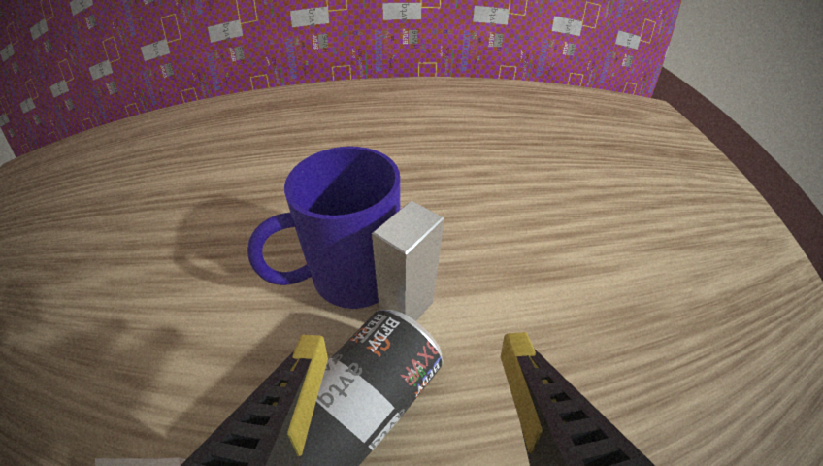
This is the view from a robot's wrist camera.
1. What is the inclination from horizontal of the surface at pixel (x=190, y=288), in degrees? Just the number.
0
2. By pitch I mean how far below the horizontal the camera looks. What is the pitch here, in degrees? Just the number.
47
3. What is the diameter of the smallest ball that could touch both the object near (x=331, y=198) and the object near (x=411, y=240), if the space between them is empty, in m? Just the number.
0.007
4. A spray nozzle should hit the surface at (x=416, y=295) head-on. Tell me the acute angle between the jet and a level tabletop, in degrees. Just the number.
0
